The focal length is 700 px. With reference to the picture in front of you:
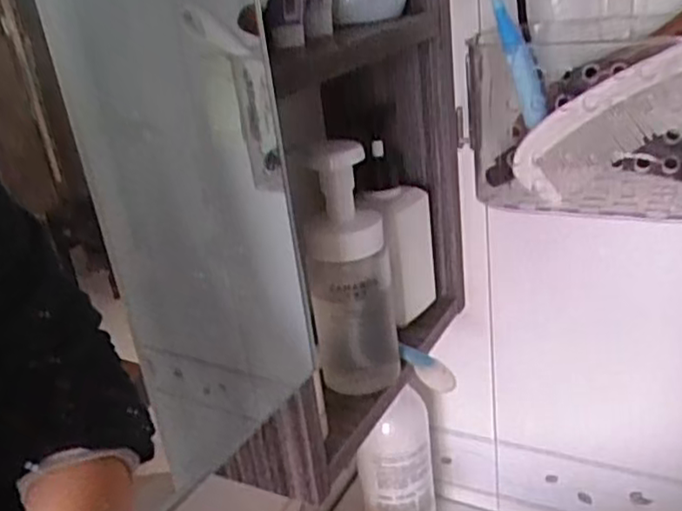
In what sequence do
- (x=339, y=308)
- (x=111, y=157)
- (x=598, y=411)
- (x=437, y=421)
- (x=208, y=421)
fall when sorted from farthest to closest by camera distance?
(x=208, y=421) → (x=111, y=157) → (x=437, y=421) → (x=598, y=411) → (x=339, y=308)

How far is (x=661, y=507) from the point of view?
1.989ft

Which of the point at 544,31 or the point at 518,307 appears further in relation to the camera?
the point at 518,307

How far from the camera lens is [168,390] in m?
0.944

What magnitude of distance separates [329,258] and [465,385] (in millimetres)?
279

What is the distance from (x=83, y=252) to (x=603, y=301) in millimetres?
653

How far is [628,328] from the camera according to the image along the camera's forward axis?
513mm

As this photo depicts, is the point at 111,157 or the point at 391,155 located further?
the point at 111,157

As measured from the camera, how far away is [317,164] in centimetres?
42.2

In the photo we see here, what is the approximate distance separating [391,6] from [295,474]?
302 mm

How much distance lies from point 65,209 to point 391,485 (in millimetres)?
529

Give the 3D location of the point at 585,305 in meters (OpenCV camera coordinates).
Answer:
(0.179, 0.037, 0.510)

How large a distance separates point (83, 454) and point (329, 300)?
248 millimetres

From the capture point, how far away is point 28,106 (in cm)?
78.8

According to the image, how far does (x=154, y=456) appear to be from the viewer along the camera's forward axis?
606mm

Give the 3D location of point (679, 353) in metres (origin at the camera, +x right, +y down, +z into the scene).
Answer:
(0.249, 0.072, 0.512)

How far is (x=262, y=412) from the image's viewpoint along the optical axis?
2.797 feet

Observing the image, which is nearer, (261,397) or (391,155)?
(391,155)

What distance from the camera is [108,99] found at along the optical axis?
73.5 cm

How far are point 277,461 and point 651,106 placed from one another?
0.954 feet

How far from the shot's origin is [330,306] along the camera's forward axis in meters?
0.450

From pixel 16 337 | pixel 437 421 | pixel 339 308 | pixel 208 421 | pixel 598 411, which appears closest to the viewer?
pixel 339 308

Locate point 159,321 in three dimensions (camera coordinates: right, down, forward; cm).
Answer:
(-23.8, 8.6, 91.5)
